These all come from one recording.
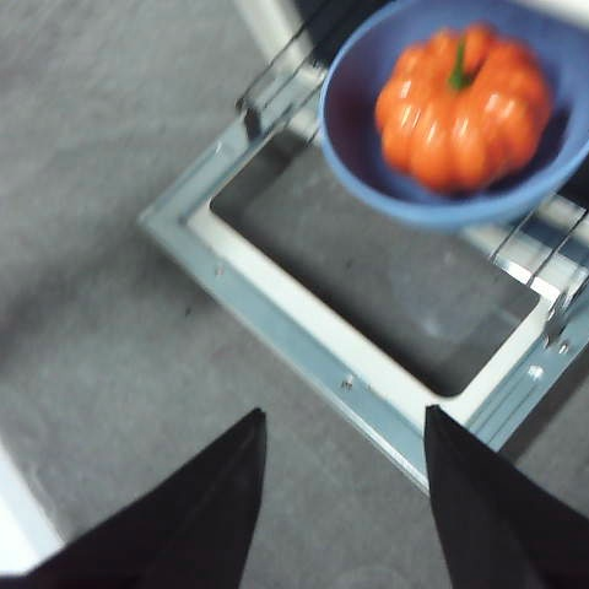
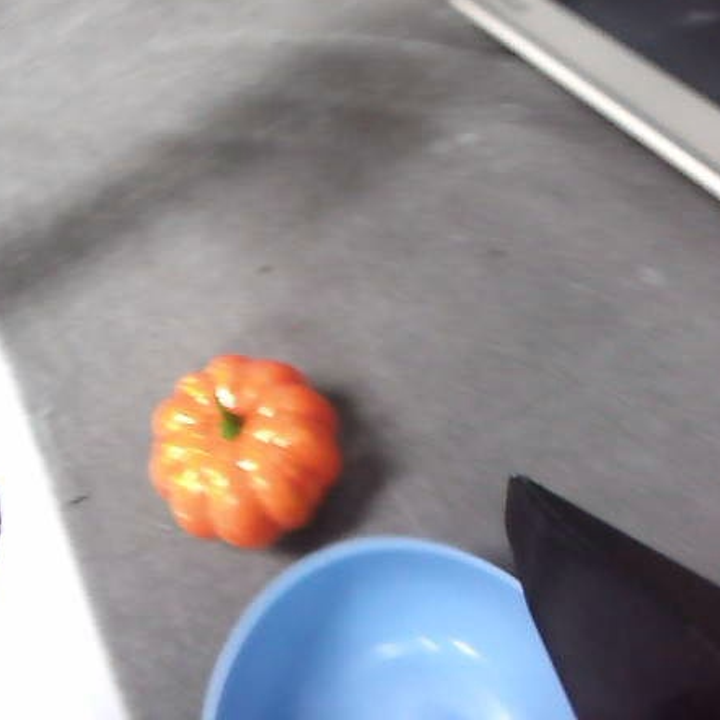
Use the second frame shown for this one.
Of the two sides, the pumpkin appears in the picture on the left.
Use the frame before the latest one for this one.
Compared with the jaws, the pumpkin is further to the right in the image.
